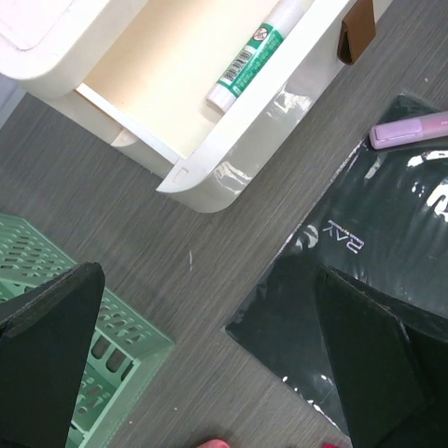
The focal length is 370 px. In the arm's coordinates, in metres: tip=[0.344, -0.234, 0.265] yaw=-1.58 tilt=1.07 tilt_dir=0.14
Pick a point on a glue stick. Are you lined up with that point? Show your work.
Glue stick: at (286, 14)
Spot straight below the gripper: (270, 282)
Offset right in the picture ≈ 0.034 m
Offset up in the picture ≈ 0.161 m
Picture right, in the arm's axes = (cos(yaw), sin(yaw)) = (cos(-1.58), sin(-1.58)) = (-0.009, -1.000)
Picture up, in the arm's axes = (-sin(yaw), cos(yaw)) = (1.000, -0.009)
Move = offset right × picture right + offset up × picture up = 0.034 × (-0.009, -1.000) + 0.161 × (1.000, -0.009) = (0.161, -0.035) m
Target = tip + move = (0.344, -0.234) + (0.161, -0.035) = (0.505, -0.269) m
Distance to move = √(0.161² + (-0.035)²) = 0.165 m
Lined up (within 0.02 m)? 0.165 ≥ 0.02, so no
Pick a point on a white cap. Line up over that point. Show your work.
White cap: at (219, 97)
Spot straight below the gripper: (270, 282)
Offset right in the picture ≈ -0.010 m
Offset up in the picture ≈ 0.112 m
Picture right, in the arm's axes = (cos(yaw), sin(yaw)) = (cos(-1.58), sin(-1.58)) = (-0.009, -1.000)
Picture up, in the arm's axes = (-sin(yaw), cos(yaw)) = (1.000, -0.009)
Move = offset right × picture right + offset up × picture up = -0.010 × (-0.009, -1.000) + 0.112 × (1.000, -0.009) = (0.112, 0.009) m
Target = tip + move = (0.344, -0.234) + (0.112, 0.009) = (0.456, -0.225) m
Distance to move = √(0.112² + 0.009²) = 0.112 m
Lined up already (within 0.02 m)? 0.112 ≥ 0.02, so no
